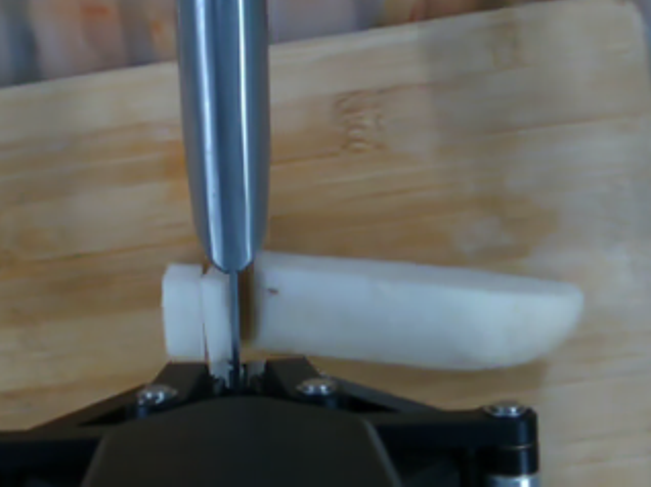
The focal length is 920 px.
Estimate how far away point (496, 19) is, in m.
0.296
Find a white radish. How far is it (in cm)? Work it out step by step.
Position in the image: (426, 316)
Edge pixels: (254, 299), (572, 331)
Size in pixels = √((572 - 254)² + (331 - 299)²) = 320 px
Physical size ≈ 9.7 cm
Distance = focal length · physical size / size in pixels = 920 · 9.7 / 320 = 27.9 cm
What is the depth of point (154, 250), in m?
0.304
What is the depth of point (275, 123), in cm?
30.1
